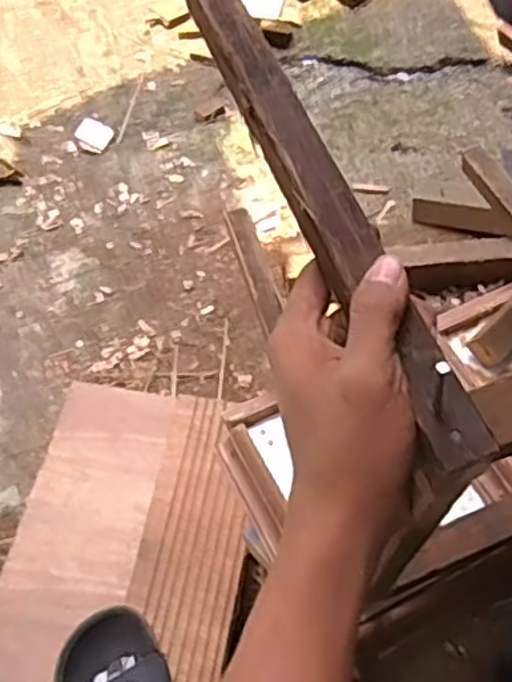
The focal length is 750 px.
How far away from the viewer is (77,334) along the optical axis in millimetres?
1063

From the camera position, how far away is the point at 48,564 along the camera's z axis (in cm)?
87.0

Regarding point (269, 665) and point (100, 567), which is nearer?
point (269, 665)

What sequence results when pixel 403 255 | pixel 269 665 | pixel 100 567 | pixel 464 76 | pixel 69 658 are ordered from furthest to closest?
pixel 464 76
pixel 403 255
pixel 100 567
pixel 69 658
pixel 269 665

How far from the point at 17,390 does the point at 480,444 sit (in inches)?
32.71

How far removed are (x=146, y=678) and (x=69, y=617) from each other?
0.14 meters

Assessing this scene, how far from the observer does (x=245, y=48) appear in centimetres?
41.6

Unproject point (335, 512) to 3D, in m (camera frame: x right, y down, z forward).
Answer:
(0.033, 0.071, 0.318)

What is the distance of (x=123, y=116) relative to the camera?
1.30 metres

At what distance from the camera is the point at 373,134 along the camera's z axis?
4.093ft

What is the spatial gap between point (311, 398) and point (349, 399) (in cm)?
2.3

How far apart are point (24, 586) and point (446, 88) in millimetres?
1032

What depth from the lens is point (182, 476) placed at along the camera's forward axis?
88.8 centimetres

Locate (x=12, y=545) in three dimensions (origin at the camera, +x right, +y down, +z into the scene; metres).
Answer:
(-0.284, 0.238, 0.894)

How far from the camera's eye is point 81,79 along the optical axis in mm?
1368

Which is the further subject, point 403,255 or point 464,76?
point 464,76

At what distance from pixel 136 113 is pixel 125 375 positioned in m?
0.53

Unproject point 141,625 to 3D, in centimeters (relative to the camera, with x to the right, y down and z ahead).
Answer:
(-11.7, 29.1, 78.8)

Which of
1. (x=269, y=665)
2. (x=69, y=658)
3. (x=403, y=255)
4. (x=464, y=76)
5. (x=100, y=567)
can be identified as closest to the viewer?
(x=269, y=665)

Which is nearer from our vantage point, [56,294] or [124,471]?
[124,471]

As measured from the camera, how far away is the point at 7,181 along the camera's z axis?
4.051 ft

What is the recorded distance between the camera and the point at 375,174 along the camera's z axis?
1.19 metres

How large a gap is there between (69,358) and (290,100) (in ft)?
2.35
